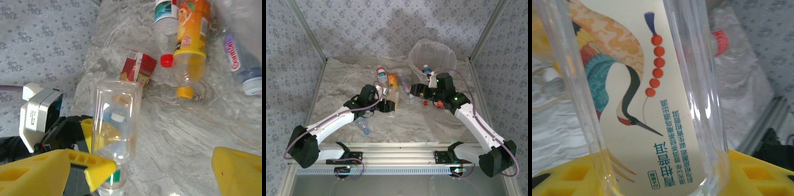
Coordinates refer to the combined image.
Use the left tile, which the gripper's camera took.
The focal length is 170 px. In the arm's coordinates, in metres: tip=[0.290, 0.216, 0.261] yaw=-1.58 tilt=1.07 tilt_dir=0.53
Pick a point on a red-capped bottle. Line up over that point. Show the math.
Red-capped bottle: at (165, 14)
Going straight down, the gripper lands at: (248, 160)
Gap right in the picture ≈ -0.073 m
Gap up in the picture ≈ 0.303 m
Picture right, in the arm's axes = (cos(yaw), sin(yaw)) = (cos(-1.58), sin(-1.58)) = (-0.009, -1.000)
Picture up, in the arm's axes = (-sin(yaw), cos(yaw)) = (1.000, -0.009)
Move = gap right · picture right + gap up · picture up = -0.073 · (-0.009, -1.000) + 0.303 · (1.000, -0.009) = (0.304, 0.070) m
Goal = tip + move = (0.290, 0.216) + (0.304, 0.070) = (0.594, 0.286) m
Distance to move = √(0.304² + 0.070²) = 0.312 m
Lined up before the move (within 0.02 m)? 0.312 ≥ 0.02, so no
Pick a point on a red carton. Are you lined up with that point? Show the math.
Red carton: at (138, 69)
Going straight down, the gripper lands at: (248, 160)
Gap right in the picture ≈ -0.163 m
Gap up in the picture ≈ 0.205 m
Picture right, in the arm's axes = (cos(yaw), sin(yaw)) = (cos(-1.58), sin(-1.58)) = (-0.009, -1.000)
Picture up, in the arm's axes = (-sin(yaw), cos(yaw)) = (1.000, -0.009)
Move = gap right · picture right + gap up · picture up = -0.163 · (-0.009, -1.000) + 0.205 · (1.000, -0.009) = (0.206, 0.161) m
Goal = tip + move = (0.290, 0.216) + (0.206, 0.161) = (0.496, 0.377) m
Distance to move = √(0.206² + 0.161²) = 0.261 m
Lined up (within 0.02 m)? 0.261 ≥ 0.02, so no
